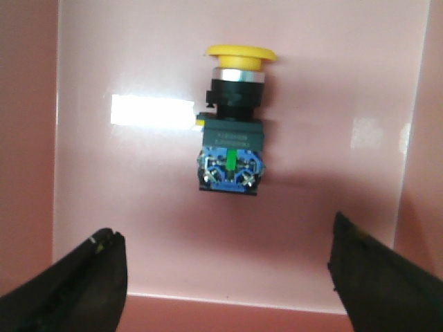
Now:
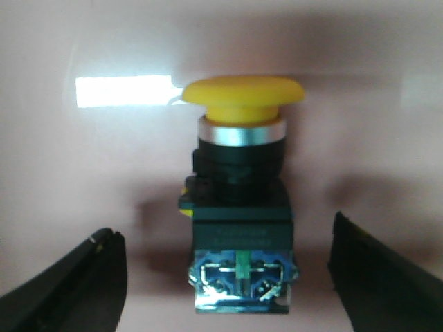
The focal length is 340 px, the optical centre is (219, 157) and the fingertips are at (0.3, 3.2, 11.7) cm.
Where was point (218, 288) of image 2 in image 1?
[214, 175]
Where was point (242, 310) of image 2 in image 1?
[228, 190]
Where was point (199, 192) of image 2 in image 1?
[209, 113]
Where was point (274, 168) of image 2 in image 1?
[255, 99]
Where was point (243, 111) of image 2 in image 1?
[240, 60]
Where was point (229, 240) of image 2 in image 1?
[224, 141]
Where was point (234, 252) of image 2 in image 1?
[227, 150]
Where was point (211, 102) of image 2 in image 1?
[222, 52]
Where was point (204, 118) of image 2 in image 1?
[216, 68]
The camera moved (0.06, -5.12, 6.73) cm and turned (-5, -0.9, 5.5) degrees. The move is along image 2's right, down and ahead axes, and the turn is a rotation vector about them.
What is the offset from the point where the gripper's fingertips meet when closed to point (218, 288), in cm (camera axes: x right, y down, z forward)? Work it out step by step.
In image 1: (214, 175)
Lens distortion: small
Without the rotation = (214, 175) rotated by (5, 0.9, -5.5) degrees = (220, 145)
Disparity in y = 145 - 288 = -143 px
Pixels from centre = 145 - 157 = -12 px
Depth = (focal length * move down - pixels from centre * move ahead) / disparity = (340 * (-5.12) - (-12) * 6.73) / (-143) = (-1740.8 - (-80.76)) / (-143) = -1660.04 / (-143) = 11.6 cm
Right of the camera = (x - centre x) * depth / focal length = (218 - 219) * 11.6 / 340 = 0.0 cm
Down from the camera = (y - centre y) * depth / focal length = (288 - 157) * 11.6 / 340 = 4.5 cm
Offset = (right, down, depth) - fingertips = (0.0, 4.5, 11.6) - (0.3, 3.2, 11.7) = (-0.3, 1.3, -0.1) cm
Between the fingers? maybe
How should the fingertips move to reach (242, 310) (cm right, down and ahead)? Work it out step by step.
In image 1: (228, 190)
Lens distortion: small
Without the rotation = (228, 190) rotated by (5, 0.9, -5.5) degrees = (235, 159)
Disparity in y = 159 - 310 = -151 px
Pixels from centre = 159 - 157 = 2 px
Depth = (focal length * move down - pixels from centre * move ahead) / disparity = (340 * (-5.12) - 2 * 6.73) / (-151) = (-1740.8 - 13.46) / (-151) = -1754.26 / (-151) = 11.6 cm
Right of the camera = (x - centre x) * depth / focal length = (242 - 219) * 11.6 / 340 = 0.8 cm
Down from the camera = (y - centre y) * depth / focal length = (310 - 157) * 11.6 / 340 = 5.2 cm
Offset = (right, down, depth) - fingertips = (0.8, 5.2, 11.6) - (0.3, 3.2, 11.7) = (0.5, 2.0, -0.1) cm
Between the fingers? no
